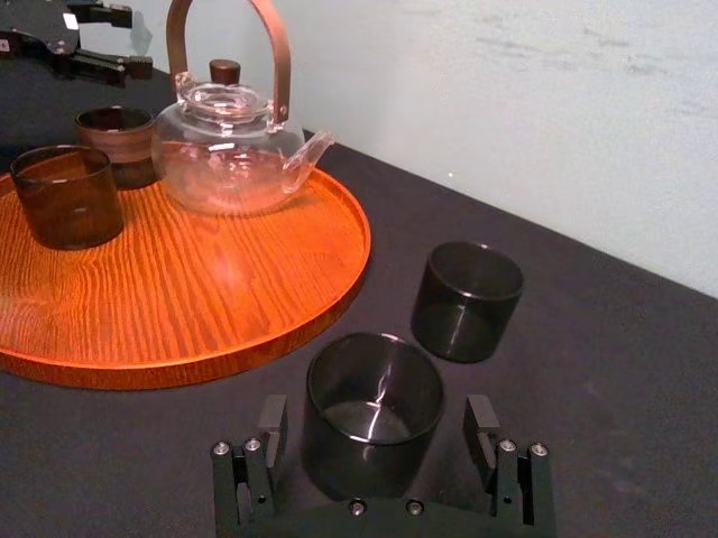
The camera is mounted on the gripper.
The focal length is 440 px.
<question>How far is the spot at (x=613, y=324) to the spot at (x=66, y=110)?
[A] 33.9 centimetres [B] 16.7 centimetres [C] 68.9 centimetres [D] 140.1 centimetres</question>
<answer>[C]</answer>
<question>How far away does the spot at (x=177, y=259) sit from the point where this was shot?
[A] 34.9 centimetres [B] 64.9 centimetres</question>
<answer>[A]</answer>
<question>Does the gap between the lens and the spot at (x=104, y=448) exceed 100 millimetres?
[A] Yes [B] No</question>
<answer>[A]</answer>
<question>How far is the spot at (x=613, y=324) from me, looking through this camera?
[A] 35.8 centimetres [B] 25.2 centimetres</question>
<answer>[A]</answer>
